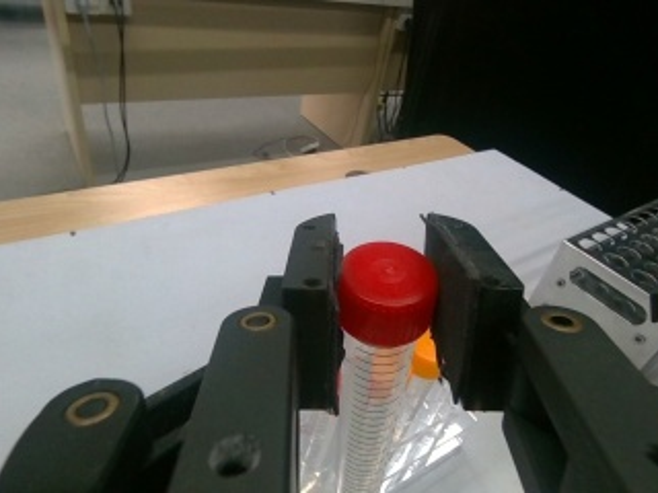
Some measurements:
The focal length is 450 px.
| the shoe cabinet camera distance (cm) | no shoe cabinet in view |
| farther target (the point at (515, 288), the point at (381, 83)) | point at (381, 83) |
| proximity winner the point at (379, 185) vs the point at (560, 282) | point at (560, 282) |
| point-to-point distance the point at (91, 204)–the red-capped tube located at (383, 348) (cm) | 45.6 |
